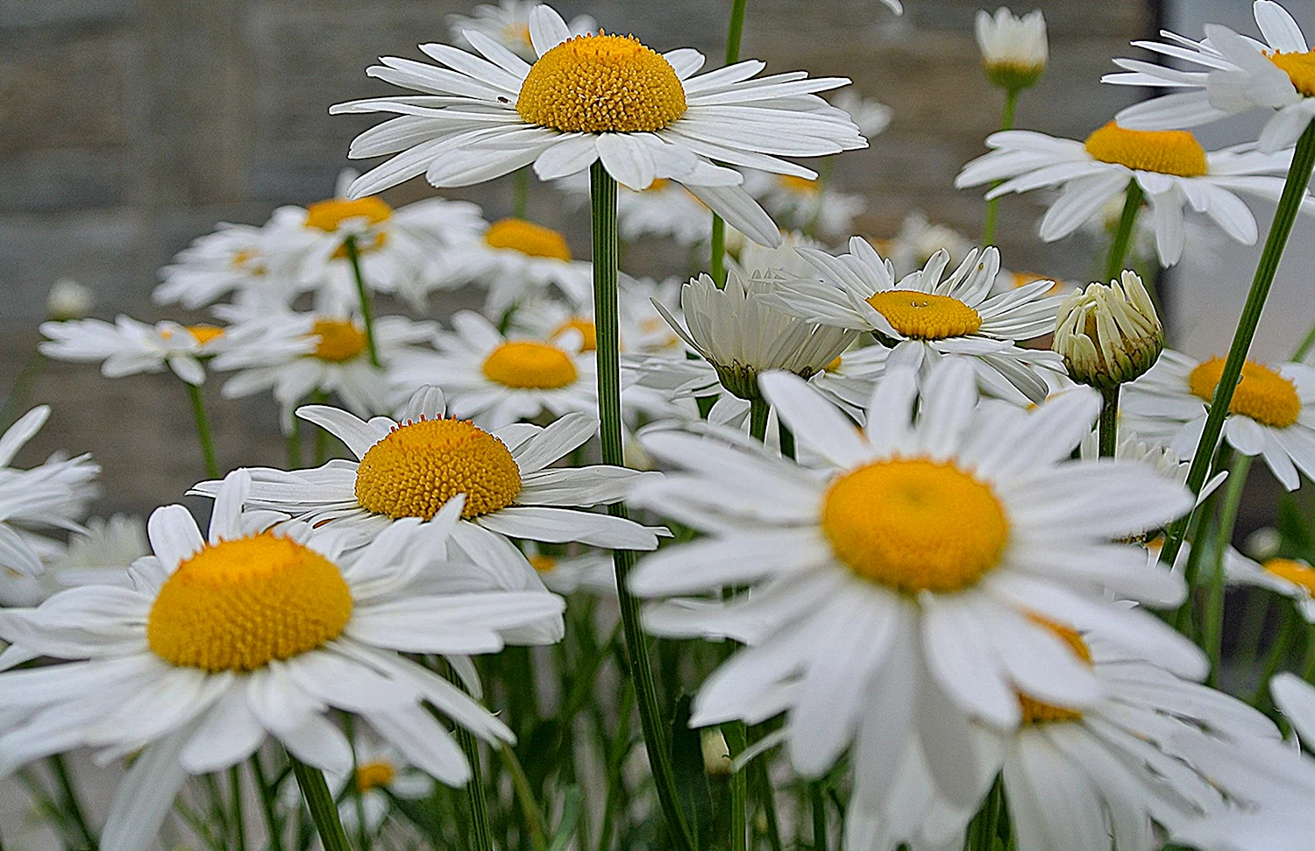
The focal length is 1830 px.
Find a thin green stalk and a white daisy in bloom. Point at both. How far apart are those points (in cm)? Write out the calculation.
Thin green stalk: at (1218, 566), depth ≈ 36.6 cm
White daisy in bloom: at (906, 570), depth ≈ 20.5 cm
Offset in the image plane ≈ 8.5 cm
Depth offset = 36.6 − 20.5 = 16.1 cm
Straight-line distance = √(offset in the image plane² + depth offset²) = √(8.5² + 16.1²) = 18.2 cm
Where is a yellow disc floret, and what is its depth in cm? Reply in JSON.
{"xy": [249, 606], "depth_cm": 23.0}
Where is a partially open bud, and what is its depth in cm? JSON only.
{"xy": [1109, 333], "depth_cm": 27.0}
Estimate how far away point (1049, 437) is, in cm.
21.7
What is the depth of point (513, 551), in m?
0.263
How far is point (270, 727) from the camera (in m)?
0.214
